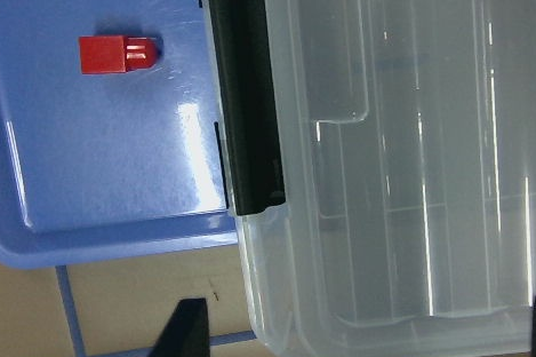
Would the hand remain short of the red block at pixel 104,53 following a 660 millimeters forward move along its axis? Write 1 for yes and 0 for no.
0
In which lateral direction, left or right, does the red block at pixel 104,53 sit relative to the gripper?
Left
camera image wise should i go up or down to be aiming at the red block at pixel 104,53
Up
